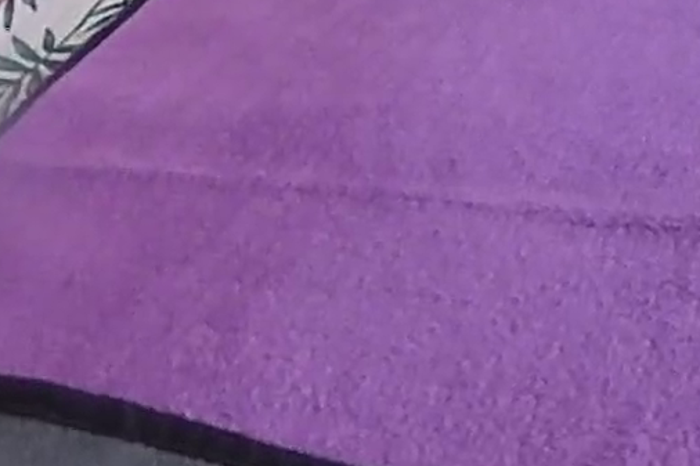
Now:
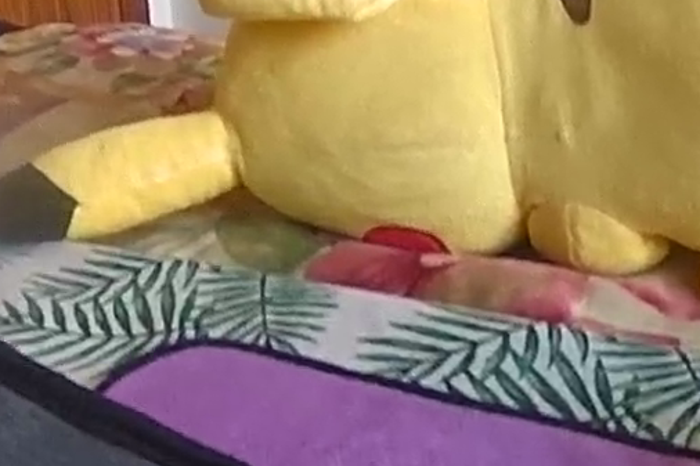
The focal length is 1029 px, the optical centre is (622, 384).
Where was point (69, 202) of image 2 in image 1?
out of view
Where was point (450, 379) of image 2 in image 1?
out of view
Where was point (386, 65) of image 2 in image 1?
out of view
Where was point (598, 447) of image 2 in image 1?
out of view
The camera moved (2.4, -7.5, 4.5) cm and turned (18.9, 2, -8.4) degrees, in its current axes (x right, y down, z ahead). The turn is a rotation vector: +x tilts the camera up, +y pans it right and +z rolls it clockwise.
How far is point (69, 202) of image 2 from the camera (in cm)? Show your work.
Match in image 1: out of view, so can't triangulate
Depth by eye ~ 48.7 cm
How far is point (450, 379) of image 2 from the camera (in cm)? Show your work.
Match in image 1: out of view, so can't triangulate
Depth by eye ~ 39.3 cm
